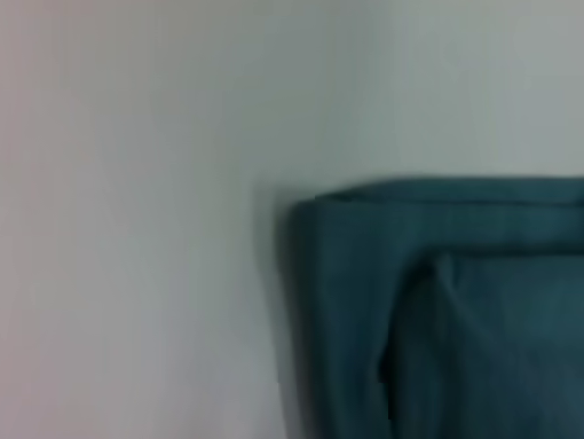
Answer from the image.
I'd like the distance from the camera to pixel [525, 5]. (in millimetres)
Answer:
267 millimetres
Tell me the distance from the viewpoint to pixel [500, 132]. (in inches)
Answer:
10.0 inches
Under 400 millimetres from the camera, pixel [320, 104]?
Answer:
Yes
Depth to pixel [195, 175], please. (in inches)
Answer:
6.7 inches
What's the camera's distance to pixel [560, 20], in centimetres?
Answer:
28.3 centimetres
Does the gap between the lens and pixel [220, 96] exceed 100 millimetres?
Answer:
Yes
